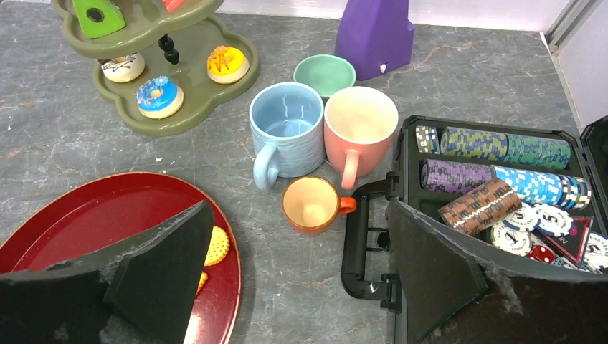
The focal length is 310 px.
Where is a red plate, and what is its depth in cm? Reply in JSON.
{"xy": [142, 197], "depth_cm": 41.6}
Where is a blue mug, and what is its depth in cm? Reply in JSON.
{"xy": [285, 110], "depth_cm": 42.3}
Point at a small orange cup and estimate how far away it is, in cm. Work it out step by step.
Location: (313, 204)
Opposite edges: (287, 219), (335, 188)
Apparent size = sqrt((335 - 287)^2 + (219 - 188)^2) = 57 px
Physical size ≈ 6.5 cm
Distance from the camera = focal length * physical size / apparent size = 310 * 6.5 / 57 = 35.4 cm
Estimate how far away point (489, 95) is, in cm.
48.5
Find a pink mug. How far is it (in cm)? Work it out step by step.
Location: (361, 114)
Opposite edges: (361, 87), (361, 175)
Apparent size = 175 - 87 = 88 px
Physical size ≈ 10.6 cm
Distance from the camera = focal length * physical size / apparent size = 310 * 10.6 / 88 = 37.3 cm
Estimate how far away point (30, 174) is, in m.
0.445
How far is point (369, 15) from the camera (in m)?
0.429
